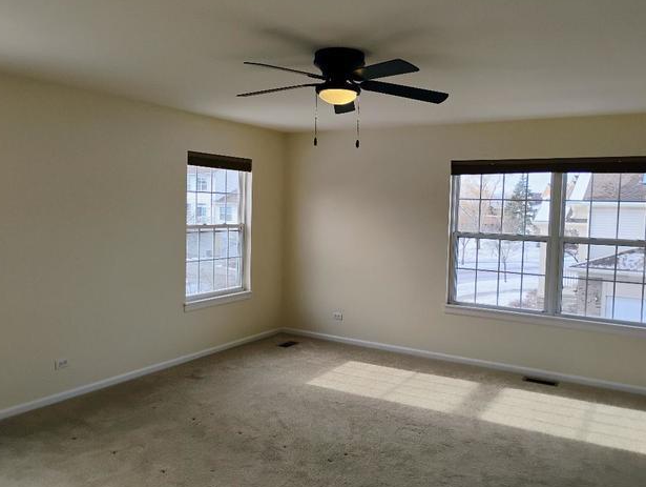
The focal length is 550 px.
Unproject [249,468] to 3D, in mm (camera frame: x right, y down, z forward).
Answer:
(-422, 1290, 3152)

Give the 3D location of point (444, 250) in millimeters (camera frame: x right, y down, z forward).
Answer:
(1210, 73, 5426)

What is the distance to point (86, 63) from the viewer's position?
3366 millimetres

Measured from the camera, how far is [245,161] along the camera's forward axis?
226 inches

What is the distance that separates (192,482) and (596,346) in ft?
11.7

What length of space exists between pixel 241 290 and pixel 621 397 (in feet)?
12.2

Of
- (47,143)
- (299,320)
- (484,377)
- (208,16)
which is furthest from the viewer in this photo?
(299,320)

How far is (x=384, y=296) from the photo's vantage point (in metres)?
5.78

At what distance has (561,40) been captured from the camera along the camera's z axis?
2677 millimetres

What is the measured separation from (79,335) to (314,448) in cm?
208

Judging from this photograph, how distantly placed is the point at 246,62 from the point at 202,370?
2930 mm

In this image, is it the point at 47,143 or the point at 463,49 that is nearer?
the point at 463,49

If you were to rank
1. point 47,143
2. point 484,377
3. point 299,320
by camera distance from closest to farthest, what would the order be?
point 47,143, point 484,377, point 299,320

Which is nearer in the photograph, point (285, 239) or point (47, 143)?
point (47, 143)

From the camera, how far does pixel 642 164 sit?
14.8 feet

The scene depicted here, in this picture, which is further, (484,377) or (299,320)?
(299,320)

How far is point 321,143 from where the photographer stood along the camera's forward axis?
6.11m

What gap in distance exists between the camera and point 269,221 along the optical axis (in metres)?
6.24

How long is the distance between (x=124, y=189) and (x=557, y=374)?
409cm

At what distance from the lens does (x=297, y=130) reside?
6070 mm

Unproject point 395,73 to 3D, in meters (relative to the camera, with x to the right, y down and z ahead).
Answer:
(0.36, -0.83, 2.68)

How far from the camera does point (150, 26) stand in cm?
265

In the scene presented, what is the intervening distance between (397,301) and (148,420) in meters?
2.83
